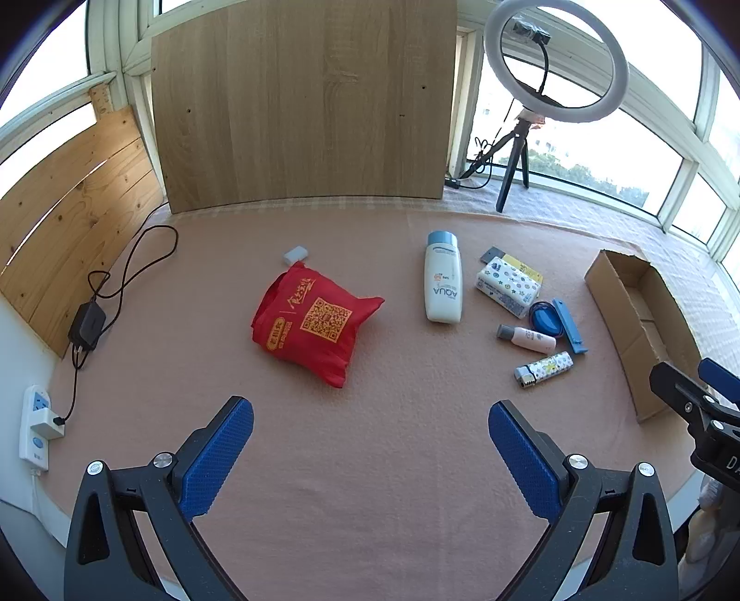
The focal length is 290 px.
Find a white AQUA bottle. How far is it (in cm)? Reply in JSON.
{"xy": [443, 283], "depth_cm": 31.2}
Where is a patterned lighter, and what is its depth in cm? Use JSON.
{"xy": [544, 368], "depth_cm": 26.2}
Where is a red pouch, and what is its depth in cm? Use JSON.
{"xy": [319, 326], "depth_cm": 24.8}
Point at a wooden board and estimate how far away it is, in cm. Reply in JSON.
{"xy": [305, 101], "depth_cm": 35.7}
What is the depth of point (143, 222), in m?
0.447
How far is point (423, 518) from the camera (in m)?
0.186
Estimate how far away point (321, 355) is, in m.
0.246
